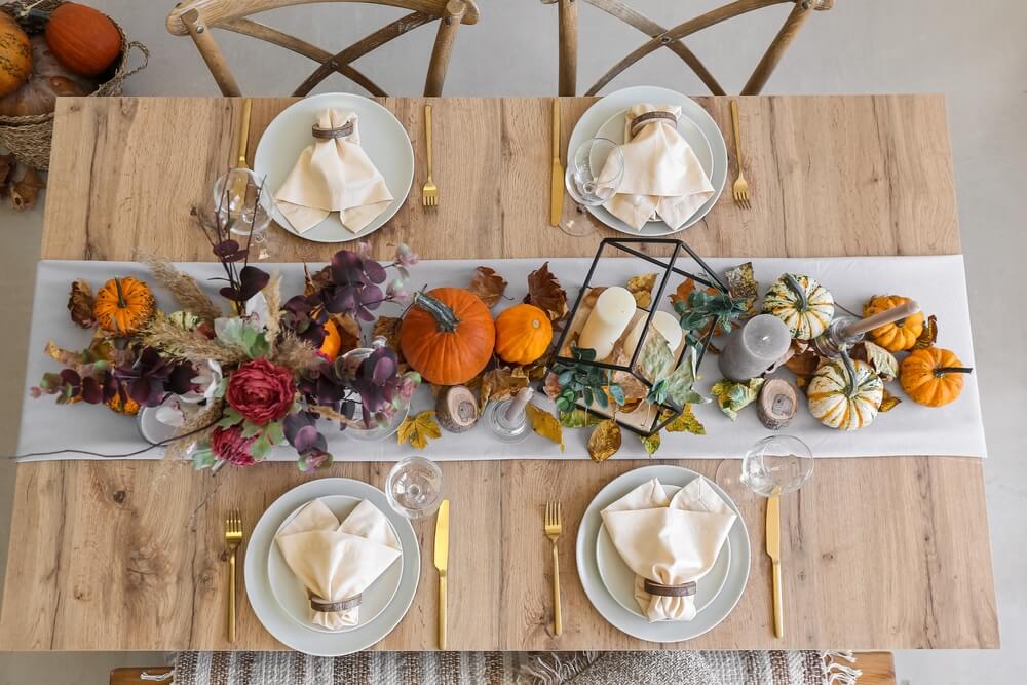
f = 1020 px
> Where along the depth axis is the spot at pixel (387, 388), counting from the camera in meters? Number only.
1.28
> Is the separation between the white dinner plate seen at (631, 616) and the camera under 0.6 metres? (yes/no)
No.
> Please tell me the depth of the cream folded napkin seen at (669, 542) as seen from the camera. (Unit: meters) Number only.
1.54
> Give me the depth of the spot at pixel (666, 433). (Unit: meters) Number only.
1.60
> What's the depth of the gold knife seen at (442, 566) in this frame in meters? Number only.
1.56
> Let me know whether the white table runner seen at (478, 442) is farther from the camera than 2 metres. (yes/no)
No.
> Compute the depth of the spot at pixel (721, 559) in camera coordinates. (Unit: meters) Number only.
1.57
